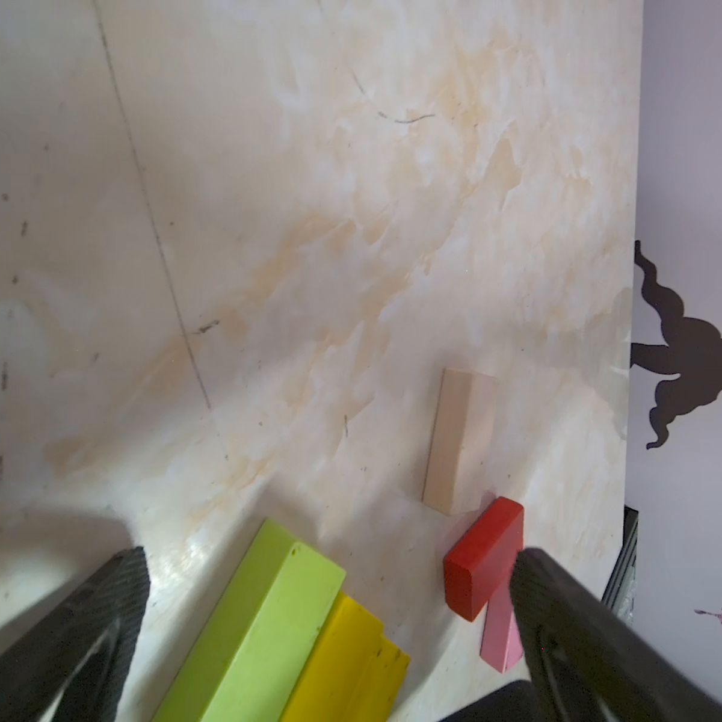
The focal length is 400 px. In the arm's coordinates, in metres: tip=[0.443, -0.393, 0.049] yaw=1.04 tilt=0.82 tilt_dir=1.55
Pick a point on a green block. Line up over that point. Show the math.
Green block: pixel (266, 632)
Going straight down, the gripper lands at: (260, 529)
Offset right in the picture ≈ -0.003 m
Offset up in the picture ≈ -0.024 m
Picture right, in the arm's axes = (cos(yaw), sin(yaw)) = (cos(1.04), sin(1.04)) = (0.506, 0.862)
Picture up, in the arm's axes = (-sin(yaw), cos(yaw)) = (-0.862, 0.506)
Move = offset right × picture right + offset up × picture up = -0.003 × (0.506, 0.862) + (-0.024) × (-0.862, 0.506) = (0.019, -0.015) m
Goal = tip + move = (0.443, -0.393) + (0.019, -0.015) = (0.462, -0.408) m
Distance to move = √(0.019² + (-0.015)²) = 0.024 m
Lined up to begin with (within 0.02 m)? 0.024 ≥ 0.02, so no
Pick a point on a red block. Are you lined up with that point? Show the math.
Red block: pixel (485, 565)
Going straight down, the gripper lands at: (260, 529)
Offset right in the picture ≈ 0.124 m
Offset up in the picture ≈ -0.062 m
Picture right, in the arm's axes = (cos(yaw), sin(yaw)) = (cos(1.04), sin(1.04)) = (0.506, 0.862)
Picture up, in the arm's axes = (-sin(yaw), cos(yaw)) = (-0.862, 0.506)
Move = offset right × picture right + offset up × picture up = 0.124 × (0.506, 0.862) + (-0.062) × (-0.862, 0.506) = (0.116, 0.076) m
Goal = tip + move = (0.443, -0.393) + (0.116, 0.076) = (0.559, -0.317) m
Distance to move = √(0.116² + 0.076²) = 0.139 m
Lined up (within 0.02 m)? 0.139 ≥ 0.02, so no
